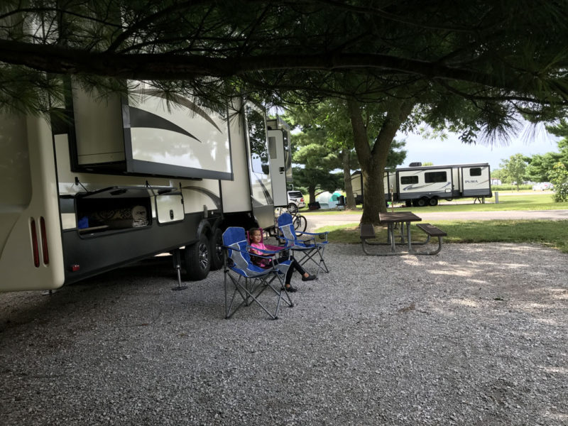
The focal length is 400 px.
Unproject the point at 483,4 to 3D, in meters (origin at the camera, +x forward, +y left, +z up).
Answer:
(1.63, -0.82, 0.85)

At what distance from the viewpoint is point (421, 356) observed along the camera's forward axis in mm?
2900

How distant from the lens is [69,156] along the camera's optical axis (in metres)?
3.16

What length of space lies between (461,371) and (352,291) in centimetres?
226

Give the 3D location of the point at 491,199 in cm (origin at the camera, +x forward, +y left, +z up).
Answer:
(2933, -1526, 102)

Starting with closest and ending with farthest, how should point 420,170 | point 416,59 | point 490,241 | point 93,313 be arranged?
point 416,59 < point 93,313 < point 490,241 < point 420,170

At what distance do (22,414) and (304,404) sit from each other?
65.1 inches

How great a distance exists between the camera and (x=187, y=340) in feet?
11.3

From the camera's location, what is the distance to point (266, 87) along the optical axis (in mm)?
2693

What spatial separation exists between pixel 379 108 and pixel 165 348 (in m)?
3.06

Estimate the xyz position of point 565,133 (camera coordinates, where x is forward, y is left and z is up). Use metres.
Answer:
(2.54, -1.79, 0.50)

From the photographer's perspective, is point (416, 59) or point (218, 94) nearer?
point (416, 59)

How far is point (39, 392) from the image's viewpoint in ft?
8.61

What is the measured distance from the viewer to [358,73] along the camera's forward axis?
251 cm

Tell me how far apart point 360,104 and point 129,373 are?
2694 mm

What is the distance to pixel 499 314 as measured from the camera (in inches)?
148

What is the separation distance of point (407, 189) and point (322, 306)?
21.4 metres

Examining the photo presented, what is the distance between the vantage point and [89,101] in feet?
10.7

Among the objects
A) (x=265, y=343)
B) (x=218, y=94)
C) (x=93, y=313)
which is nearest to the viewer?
(x=218, y=94)

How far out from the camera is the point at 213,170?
16.8ft

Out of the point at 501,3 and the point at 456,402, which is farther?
the point at 456,402

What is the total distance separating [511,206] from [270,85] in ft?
64.2

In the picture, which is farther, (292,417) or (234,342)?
(234,342)
